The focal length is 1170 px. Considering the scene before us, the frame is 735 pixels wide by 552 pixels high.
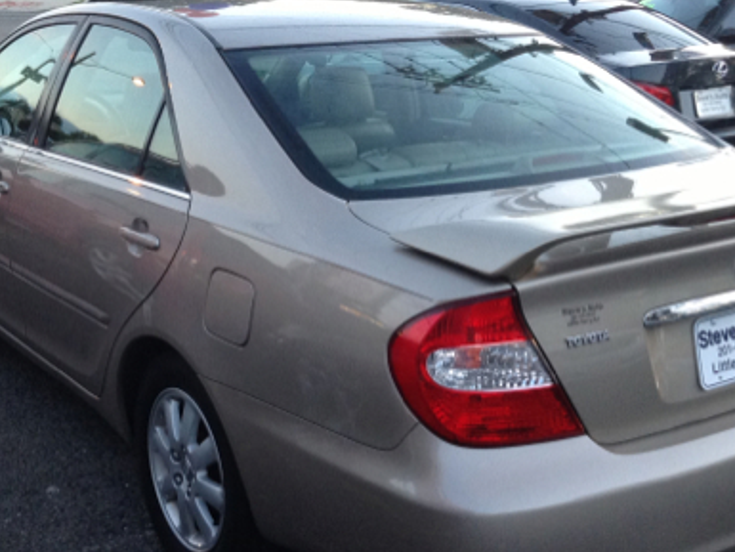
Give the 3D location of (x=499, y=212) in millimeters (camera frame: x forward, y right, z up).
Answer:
(2762, 308, 147)

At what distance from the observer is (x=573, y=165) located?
10.6 ft

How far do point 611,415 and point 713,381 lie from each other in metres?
0.31

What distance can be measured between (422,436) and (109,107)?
184cm

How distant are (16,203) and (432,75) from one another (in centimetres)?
155

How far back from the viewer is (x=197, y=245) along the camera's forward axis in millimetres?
3063

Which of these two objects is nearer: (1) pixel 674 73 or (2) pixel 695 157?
(2) pixel 695 157

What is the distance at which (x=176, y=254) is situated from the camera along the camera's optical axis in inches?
123

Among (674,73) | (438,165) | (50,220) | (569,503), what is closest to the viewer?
(569,503)

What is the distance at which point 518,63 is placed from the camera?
378 centimetres

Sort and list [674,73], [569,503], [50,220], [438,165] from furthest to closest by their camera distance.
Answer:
[674,73]
[50,220]
[438,165]
[569,503]

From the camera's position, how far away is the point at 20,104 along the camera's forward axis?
4.33 metres

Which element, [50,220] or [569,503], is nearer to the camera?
[569,503]

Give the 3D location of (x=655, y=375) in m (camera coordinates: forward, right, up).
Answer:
(2.62, 0.64, -0.22)

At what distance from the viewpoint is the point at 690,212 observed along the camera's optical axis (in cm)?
258

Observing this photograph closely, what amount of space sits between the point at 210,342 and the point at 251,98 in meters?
0.72

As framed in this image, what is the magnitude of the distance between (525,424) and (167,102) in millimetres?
1559

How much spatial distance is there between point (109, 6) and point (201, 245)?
1.38m

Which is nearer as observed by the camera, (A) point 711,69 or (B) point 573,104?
(B) point 573,104

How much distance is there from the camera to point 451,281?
2.47m

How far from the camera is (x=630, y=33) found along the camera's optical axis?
8046mm

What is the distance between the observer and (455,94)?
351 centimetres

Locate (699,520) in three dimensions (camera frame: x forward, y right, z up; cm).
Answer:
(265, 75, -55)
